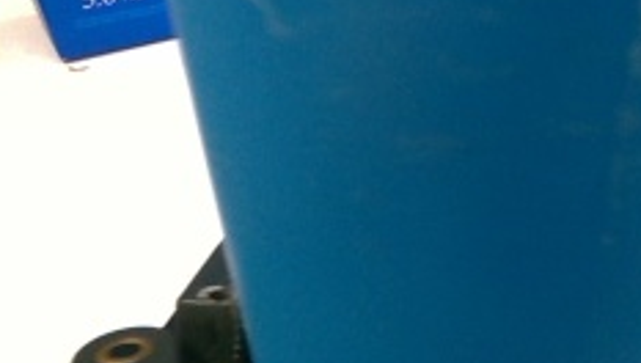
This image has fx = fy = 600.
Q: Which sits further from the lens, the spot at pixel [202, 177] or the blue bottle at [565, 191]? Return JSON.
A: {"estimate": "spot at pixel [202, 177]"}
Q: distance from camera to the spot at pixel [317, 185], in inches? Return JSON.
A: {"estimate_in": 1.7}
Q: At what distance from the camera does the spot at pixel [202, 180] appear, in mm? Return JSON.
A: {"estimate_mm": 239}
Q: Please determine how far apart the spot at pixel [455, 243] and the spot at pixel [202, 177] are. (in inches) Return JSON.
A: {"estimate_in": 8.1}
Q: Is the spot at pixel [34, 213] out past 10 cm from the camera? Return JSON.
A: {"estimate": true}
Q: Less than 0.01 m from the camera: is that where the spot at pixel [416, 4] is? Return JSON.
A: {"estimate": false}
